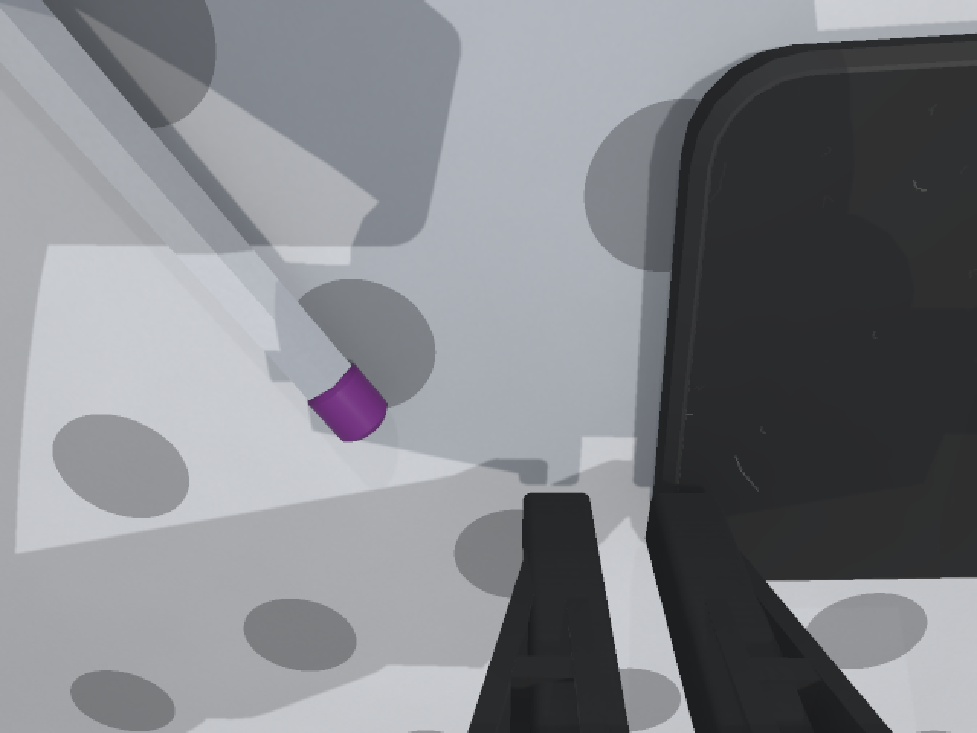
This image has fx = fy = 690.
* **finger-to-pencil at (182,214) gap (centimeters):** 6.8
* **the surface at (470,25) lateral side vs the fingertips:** left
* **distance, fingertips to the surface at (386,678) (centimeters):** 6.8
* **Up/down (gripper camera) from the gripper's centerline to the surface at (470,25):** up
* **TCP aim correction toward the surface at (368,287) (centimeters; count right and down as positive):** (-3.4, -3.0)
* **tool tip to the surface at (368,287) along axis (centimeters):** 1.0
